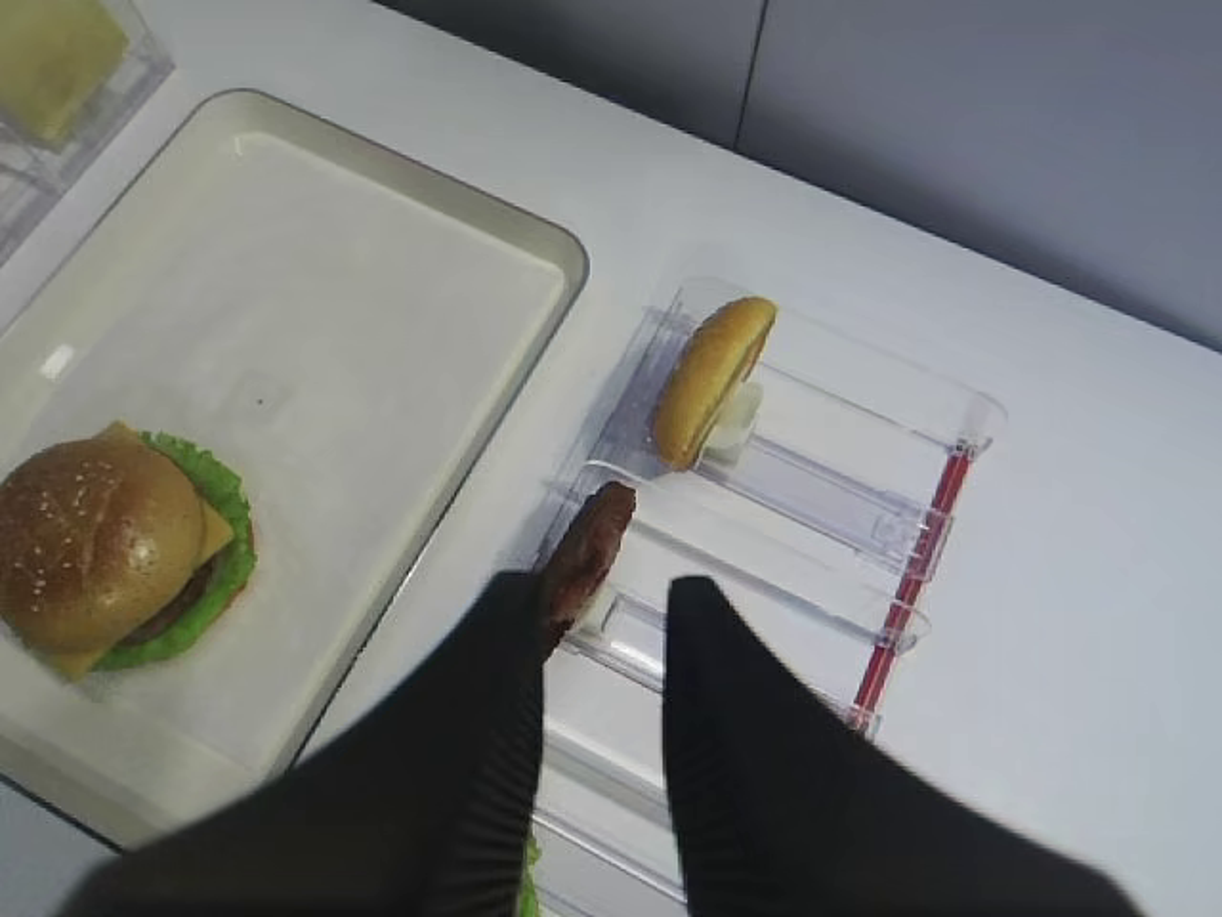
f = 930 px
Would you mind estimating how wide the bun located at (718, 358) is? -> 0.030 m
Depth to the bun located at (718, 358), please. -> 0.415 m
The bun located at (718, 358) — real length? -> 0.086 m
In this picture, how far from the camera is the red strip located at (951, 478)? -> 0.501 m
